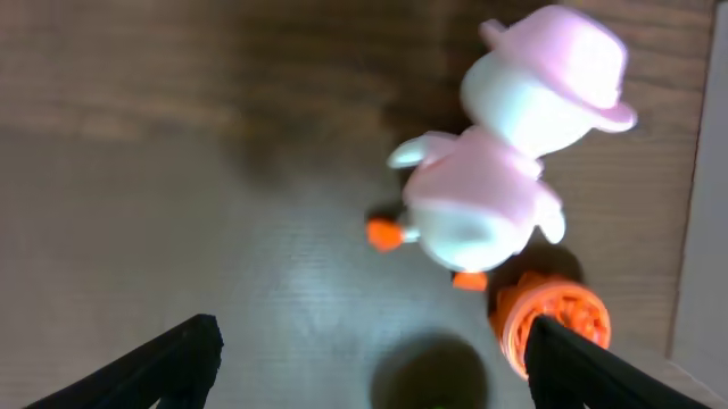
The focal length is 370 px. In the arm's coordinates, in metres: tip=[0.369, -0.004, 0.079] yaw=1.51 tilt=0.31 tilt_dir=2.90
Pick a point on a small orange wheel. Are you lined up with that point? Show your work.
Small orange wheel: pixel (552, 295)
Spot straight below the gripper: (354, 246)
Gap right in the image ~ 0.090 m
Gap up in the image ~ -0.019 m
Image right, in the arm's axes = (cos(yaw), sin(yaw)) = (cos(1.51), sin(1.51)) = (0.061, 0.998)
Image up, in the arm's axes = (-sin(yaw), cos(yaw)) = (-0.998, 0.061)
Move = gap right * image right + gap up * image up = 0.090 * (0.061, 0.998) + (-0.019) * (-0.998, 0.061) = (0.024, 0.089) m
Target = tip + move = (0.369, -0.004) + (0.024, 0.089) = (0.393, 0.085) m
Length of the move = sqrt(0.024**2 + 0.089**2) = 0.092 m
Lined up (within 0.02 m)? 0.092 >= 0.02, so no
